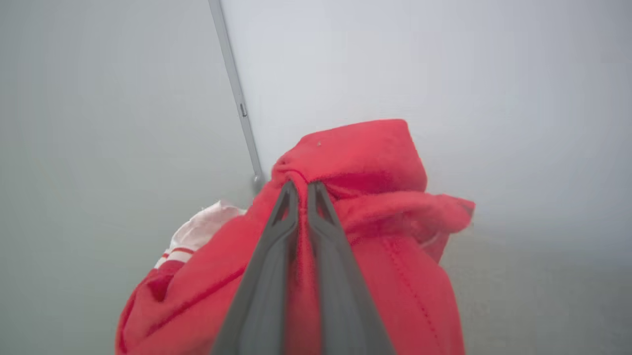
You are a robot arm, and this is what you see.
1. What distance is the metal strip located at (236, 93) from the camera at in millimeters?
623
2. What distance is the point at (454, 261) from the camera at in millimeters?
353
3. What distance is the point at (360, 65) from the camera at in millimeters?
474
